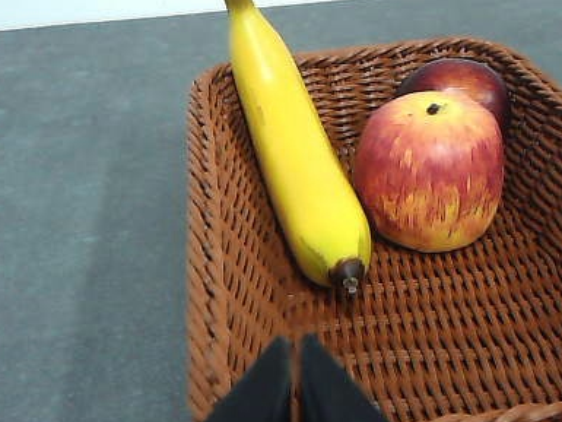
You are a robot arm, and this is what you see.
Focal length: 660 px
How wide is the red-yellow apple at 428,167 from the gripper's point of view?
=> Roughly 67 mm
